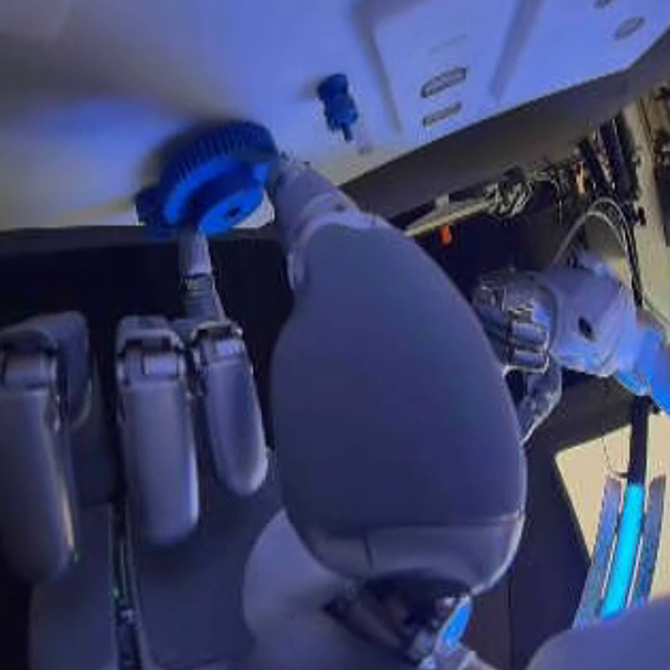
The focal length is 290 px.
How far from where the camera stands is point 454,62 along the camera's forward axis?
0.318 feet

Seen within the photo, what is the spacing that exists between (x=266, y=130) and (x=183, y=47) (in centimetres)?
5.7

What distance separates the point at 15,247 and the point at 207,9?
0.176 meters

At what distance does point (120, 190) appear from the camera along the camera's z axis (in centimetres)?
10.0

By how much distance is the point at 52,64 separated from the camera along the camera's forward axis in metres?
0.031

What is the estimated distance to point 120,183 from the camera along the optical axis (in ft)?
0.314

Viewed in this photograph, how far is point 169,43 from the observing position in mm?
48

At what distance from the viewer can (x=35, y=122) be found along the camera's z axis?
4.0 cm

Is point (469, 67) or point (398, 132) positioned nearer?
point (469, 67)

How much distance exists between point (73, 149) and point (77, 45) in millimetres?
42

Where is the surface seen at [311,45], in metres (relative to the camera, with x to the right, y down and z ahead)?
(-0.004, -0.075, 0.073)

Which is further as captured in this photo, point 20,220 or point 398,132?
point 398,132

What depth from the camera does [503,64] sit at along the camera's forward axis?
10.9cm

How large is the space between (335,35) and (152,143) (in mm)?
76

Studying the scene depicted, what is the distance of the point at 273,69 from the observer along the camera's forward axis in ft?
0.253

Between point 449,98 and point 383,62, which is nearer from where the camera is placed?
point 383,62

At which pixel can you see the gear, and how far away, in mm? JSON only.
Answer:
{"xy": [211, 175], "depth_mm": 102}

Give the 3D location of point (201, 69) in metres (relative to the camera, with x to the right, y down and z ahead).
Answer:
(-0.037, -0.063, 0.062)
